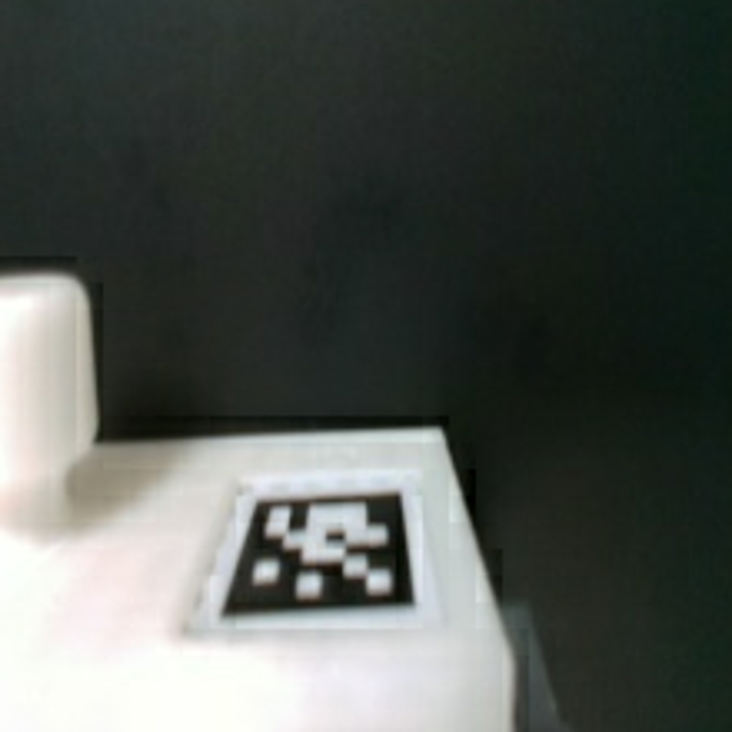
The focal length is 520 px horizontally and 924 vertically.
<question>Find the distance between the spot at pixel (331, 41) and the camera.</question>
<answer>8.5 cm.</answer>
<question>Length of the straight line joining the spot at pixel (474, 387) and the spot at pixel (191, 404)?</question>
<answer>Around 5.0 cm.</answer>
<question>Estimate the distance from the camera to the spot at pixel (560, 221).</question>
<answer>I'd estimate 8.8 cm.</answer>
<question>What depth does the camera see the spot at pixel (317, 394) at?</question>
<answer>That's 9.2 cm.</answer>
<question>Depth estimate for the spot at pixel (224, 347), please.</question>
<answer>It's roughly 9.1 cm from the lens.</answer>
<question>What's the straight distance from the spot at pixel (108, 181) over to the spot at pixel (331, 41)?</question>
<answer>I get 3.9 cm.</answer>
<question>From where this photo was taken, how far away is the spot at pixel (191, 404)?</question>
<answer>Its depth is about 9.3 cm.</answer>
